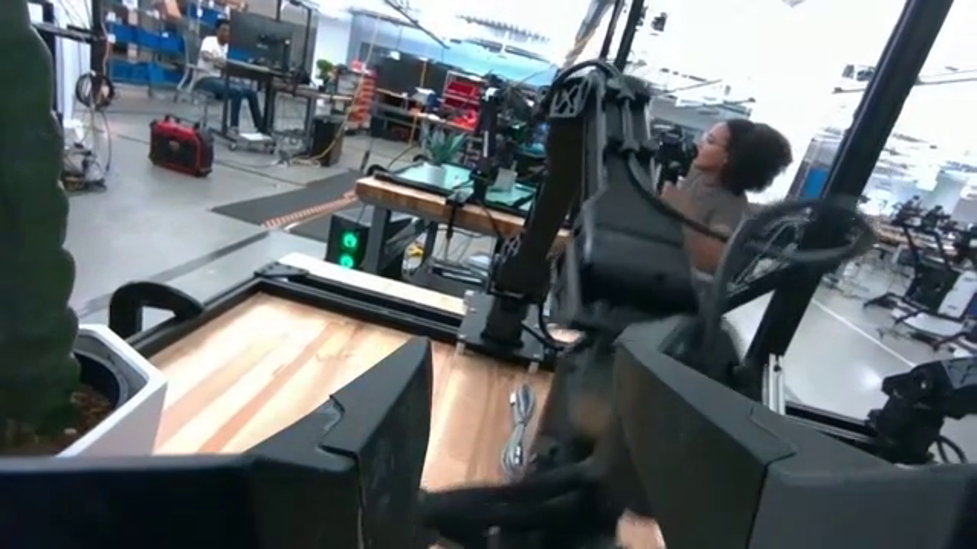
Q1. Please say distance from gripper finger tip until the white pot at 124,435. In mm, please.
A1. 263

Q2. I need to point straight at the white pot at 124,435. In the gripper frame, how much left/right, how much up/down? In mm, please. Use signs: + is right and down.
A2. [-206, 112]

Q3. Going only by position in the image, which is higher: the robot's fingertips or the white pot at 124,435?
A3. the robot's fingertips

